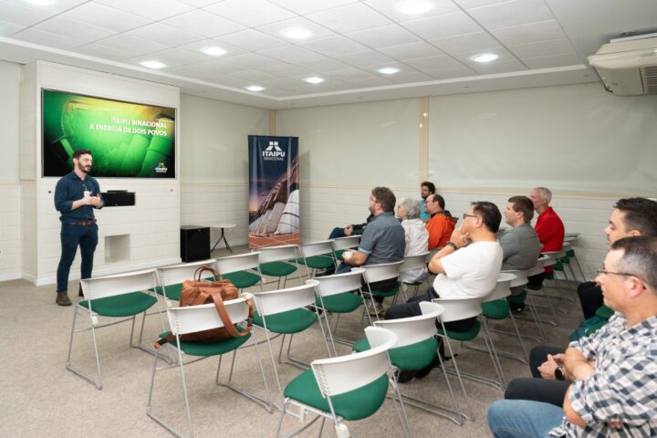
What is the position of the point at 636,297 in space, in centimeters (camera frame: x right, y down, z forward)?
(104, 26, 158)

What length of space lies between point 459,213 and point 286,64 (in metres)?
3.91

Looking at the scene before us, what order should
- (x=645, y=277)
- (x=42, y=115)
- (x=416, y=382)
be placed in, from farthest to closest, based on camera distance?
1. (x=42, y=115)
2. (x=416, y=382)
3. (x=645, y=277)

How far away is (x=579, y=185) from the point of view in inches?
278

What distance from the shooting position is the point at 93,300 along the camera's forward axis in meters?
3.72

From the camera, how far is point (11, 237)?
653 cm

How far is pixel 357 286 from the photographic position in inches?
144

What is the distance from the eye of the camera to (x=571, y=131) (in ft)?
23.1

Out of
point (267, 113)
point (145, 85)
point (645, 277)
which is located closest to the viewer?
point (645, 277)

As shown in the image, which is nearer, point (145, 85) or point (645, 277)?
point (645, 277)

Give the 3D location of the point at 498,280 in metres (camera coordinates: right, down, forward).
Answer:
(1.27, 0.46, 3.47)

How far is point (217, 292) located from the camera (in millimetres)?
3047

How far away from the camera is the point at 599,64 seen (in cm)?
458

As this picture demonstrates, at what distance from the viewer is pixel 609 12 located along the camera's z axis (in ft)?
12.9

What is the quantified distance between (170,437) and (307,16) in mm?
3721

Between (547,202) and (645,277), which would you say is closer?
(645,277)

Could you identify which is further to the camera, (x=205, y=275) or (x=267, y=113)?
(x=267, y=113)

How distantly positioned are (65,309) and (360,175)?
5.81 m

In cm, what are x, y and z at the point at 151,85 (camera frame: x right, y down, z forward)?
(-281, -213, 741)

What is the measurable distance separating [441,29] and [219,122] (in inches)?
222

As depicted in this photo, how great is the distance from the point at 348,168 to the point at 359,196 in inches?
25.7

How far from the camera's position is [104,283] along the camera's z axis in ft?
11.2

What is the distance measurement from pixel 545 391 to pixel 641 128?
19.5ft
